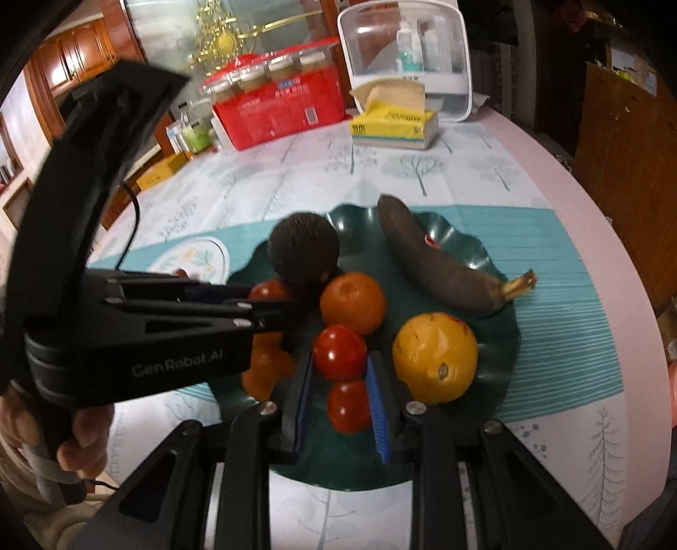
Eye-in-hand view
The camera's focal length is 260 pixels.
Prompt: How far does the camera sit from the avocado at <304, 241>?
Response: about 19cm

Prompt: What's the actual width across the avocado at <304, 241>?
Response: about 6cm

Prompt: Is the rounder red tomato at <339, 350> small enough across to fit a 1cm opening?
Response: no

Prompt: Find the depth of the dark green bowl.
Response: about 13cm

